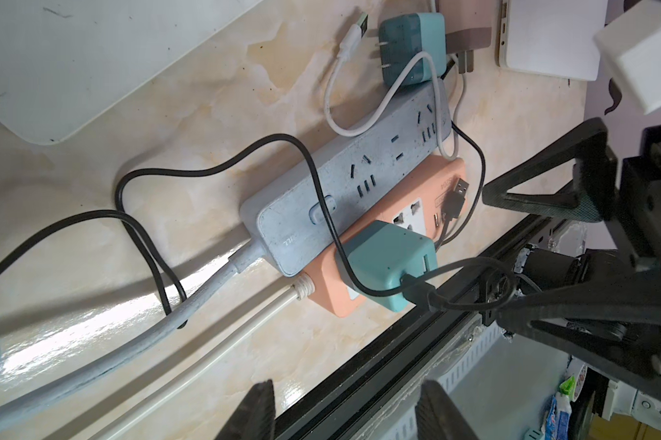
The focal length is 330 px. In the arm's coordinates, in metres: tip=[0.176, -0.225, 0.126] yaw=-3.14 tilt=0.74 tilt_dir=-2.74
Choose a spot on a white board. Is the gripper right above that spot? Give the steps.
White board: pixel (50, 22)
Where the gripper would land: (218, 294)
Error right in the image ≈ -0.050 m
Error up in the image ≈ 0.110 m
Image right, in the arm's axes = (cos(yaw), sin(yaw)) = (cos(-3.14), sin(-3.14)) = (-1.000, -0.002)
Image up, in the arm's axes = (-sin(yaw), cos(yaw)) = (0.002, -1.000)
Move = error right × image right + error up × image up = -0.050 × (-1.000, -0.002) + 0.110 × (0.002, -1.000) = (0.050, -0.110) m
New position = tip + move = (0.176, -0.225) + (0.050, -0.110) = (0.226, -0.335) m
Length of the move = √(0.050² + (-0.110)²) = 0.121 m
Lined up (within 0.02 m)? 0.121 ≥ 0.02, so no
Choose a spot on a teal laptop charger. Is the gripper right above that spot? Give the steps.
Teal laptop charger: pixel (414, 32)
Where the gripper would land: (218, 294)
Error right in the image ≈ 0.137 m
Error up in the image ≈ 0.139 m
Image right, in the arm's axes = (cos(yaw), sin(yaw)) = (cos(-3.14), sin(-3.14)) = (-1.000, -0.002)
Image up, in the arm's axes = (-sin(yaw), cos(yaw)) = (0.002, -1.000)
Move = error right × image right + error up × image up = 0.137 × (-1.000, -0.002) + 0.139 × (0.002, -1.000) = (-0.137, -0.139) m
New position = tip + move = (0.176, -0.225) + (-0.137, -0.139) = (0.039, -0.364) m
Length of the move = √((-0.137)² + (-0.139)²) = 0.195 m
Lined up (within 0.02 m)? 0.195 ≥ 0.02, so no
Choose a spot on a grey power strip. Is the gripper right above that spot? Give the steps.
Grey power strip: pixel (362, 164)
Where the gripper would land: (218, 294)
Error right in the image ≈ 0.091 m
Error up in the image ≈ 0.059 m
Image right, in the arm's axes = (cos(yaw), sin(yaw)) = (cos(-3.14), sin(-3.14)) = (-1.000, -0.002)
Image up, in the arm's axes = (-sin(yaw), cos(yaw)) = (0.002, -1.000)
Move = error right × image right + error up × image up = 0.091 × (-1.000, -0.002) + 0.059 × (0.002, -1.000) = (-0.091, -0.059) m
New position = tip + move = (0.176, -0.225) + (-0.091, -0.059) = (0.085, -0.284) m
Length of the move = √((-0.091)² + (-0.059)²) = 0.108 m
Lined up (within 0.02 m)? 0.108 ≥ 0.02, so no
